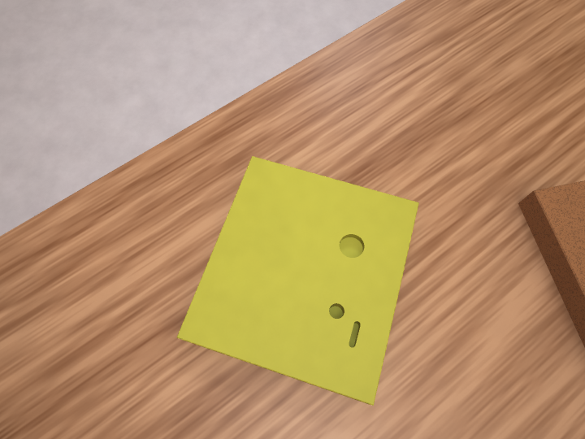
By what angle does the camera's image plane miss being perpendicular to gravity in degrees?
23 degrees
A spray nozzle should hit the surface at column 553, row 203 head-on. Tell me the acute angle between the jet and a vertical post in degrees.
0 degrees
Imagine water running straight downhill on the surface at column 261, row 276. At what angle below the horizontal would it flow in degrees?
0 degrees
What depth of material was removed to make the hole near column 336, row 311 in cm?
1.0 cm
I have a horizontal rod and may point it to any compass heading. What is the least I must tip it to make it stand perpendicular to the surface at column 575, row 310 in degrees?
0 degrees
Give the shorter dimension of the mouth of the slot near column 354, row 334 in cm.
0.4 cm
